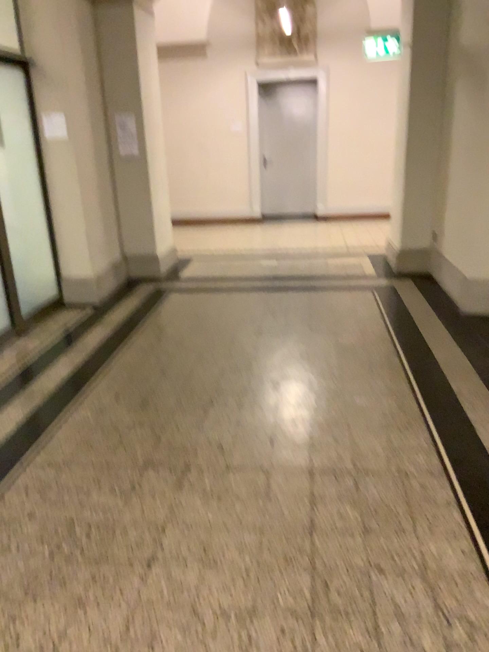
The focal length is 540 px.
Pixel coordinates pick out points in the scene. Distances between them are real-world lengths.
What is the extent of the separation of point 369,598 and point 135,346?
294cm

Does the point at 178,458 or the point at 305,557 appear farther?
the point at 178,458

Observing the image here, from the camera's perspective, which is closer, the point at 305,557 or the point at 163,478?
the point at 305,557

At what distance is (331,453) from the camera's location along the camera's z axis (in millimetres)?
2773

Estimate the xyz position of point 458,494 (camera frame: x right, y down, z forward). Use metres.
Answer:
(0.95, 0.77, 2.39)

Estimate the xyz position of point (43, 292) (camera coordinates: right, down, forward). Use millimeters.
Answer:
(-1789, -232, 4855)

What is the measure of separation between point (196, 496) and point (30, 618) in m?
0.83

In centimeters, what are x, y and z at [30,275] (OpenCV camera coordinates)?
(-182, -37, 465)

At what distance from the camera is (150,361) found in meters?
4.09

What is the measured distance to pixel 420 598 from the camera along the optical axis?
1874 millimetres

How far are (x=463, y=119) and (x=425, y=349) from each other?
7.16ft

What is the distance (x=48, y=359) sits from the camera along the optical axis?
4.27 meters

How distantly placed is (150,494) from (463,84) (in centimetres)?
433

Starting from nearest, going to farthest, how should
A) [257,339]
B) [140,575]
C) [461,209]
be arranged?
[140,575]
[257,339]
[461,209]

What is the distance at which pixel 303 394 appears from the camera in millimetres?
3434

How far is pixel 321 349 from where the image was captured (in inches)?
164

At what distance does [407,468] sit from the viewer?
2615 mm

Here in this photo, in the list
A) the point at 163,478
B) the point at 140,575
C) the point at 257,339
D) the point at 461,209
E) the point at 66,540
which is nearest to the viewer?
the point at 140,575

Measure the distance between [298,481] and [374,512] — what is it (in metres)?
0.39

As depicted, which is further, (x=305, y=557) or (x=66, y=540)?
(x=66, y=540)

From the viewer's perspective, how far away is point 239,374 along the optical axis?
379cm

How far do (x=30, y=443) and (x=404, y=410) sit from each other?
7.01 feet

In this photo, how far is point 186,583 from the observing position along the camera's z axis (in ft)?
6.50
